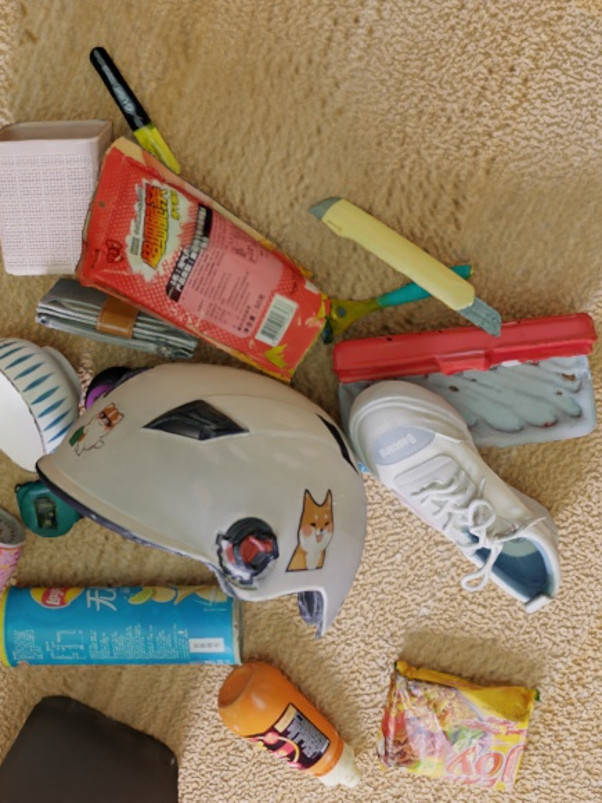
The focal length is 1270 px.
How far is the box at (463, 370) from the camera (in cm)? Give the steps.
Endpoints: (340, 403), (590, 375)
Physical span ≈ 19.9 cm
Span in the image = sqrt((590 - 340)^2 + (403 - 375)^2) = 252 px
Distance = focal length * physical span / span in the image = 1270 * 19.9 / 252 = 100.3 cm
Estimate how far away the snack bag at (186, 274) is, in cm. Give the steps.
Endpoints: (90, 203), (325, 319)
Physical span ≈ 20.3 cm
Span in the image = sqrt((325 - 90)^2 + (319 - 203)^2) = 262 px
Distance = focal length * physical span / span in the image = 1270 * 20.3 / 262 = 98.4 cm
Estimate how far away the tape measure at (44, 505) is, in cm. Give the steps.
Endpoints: (15, 486), (68, 532)
Physical span ≈ 6.2 cm
Span in the image = sqrt((68 - 15)^2 + (532 - 486)^2) = 70 px
Distance = focal length * physical span / span in the image = 1270 * 6.2 / 70 = 112.5 cm
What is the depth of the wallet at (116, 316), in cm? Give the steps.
Endpoints: (41, 297), (196, 349)
Physical span ≈ 13.2 cm
Span in the image = sqrt((196 - 41)^2 + (349 - 297)^2) = 163 px
Distance = focal length * physical span / span in the image = 1270 * 13.2 / 163 = 102.8 cm
